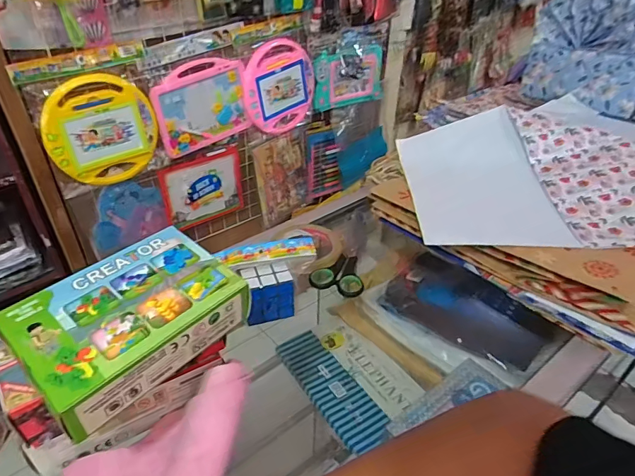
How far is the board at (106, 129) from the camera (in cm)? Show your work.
Edges: (39, 130), (158, 130)
Physical span ≈ 31.4 cm
Span in the image = 158 - 39 = 119 px
Focal length ≈ 430 px
Distance = focal length * physical span / span in the image = 430 * 31.4 / 119 = 113.5 cm
